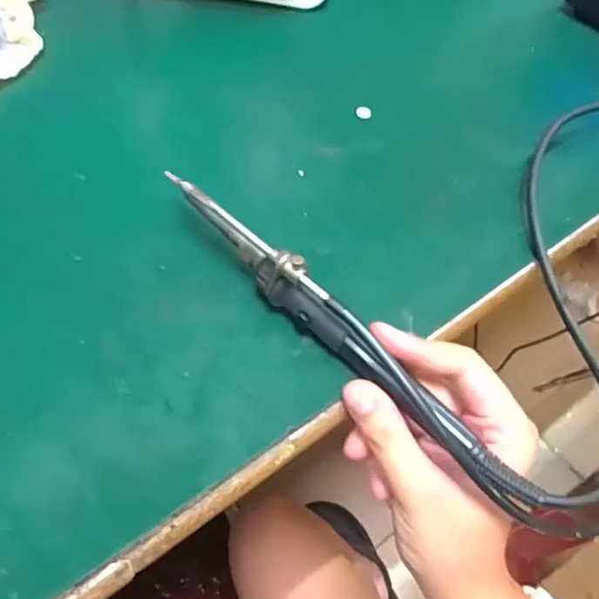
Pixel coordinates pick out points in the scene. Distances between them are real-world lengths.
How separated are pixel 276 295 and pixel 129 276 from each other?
75mm

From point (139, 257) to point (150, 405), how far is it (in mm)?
82

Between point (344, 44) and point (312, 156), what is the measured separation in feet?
0.39

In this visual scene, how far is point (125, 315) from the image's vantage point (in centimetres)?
26.5

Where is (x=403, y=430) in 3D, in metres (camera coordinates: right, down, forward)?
(0.040, 0.053, 0.233)

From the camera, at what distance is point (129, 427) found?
23.0 centimetres

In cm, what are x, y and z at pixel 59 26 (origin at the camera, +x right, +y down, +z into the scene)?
(-15.9, -17.7, 38.9)

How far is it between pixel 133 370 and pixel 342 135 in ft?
0.61

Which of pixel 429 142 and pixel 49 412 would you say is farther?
pixel 429 142

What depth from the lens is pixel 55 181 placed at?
1.020 ft

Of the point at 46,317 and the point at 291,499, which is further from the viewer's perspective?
the point at 291,499

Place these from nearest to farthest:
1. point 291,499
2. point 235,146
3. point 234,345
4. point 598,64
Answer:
point 234,345 < point 235,146 < point 598,64 < point 291,499

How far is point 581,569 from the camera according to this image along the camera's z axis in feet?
1.32

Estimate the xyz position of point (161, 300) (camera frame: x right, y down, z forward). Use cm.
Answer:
(-6.6, 0.1, 27.2)

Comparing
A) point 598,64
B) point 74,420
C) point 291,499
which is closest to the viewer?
point 74,420

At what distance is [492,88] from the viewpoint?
0.39 meters

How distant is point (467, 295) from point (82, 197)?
20.0cm

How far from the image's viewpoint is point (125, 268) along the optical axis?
0.921 ft

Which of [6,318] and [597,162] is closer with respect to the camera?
[6,318]

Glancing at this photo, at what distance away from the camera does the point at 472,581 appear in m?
0.24

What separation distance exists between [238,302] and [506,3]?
1.126 ft

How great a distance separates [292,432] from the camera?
23.5cm

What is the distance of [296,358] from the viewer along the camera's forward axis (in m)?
0.26
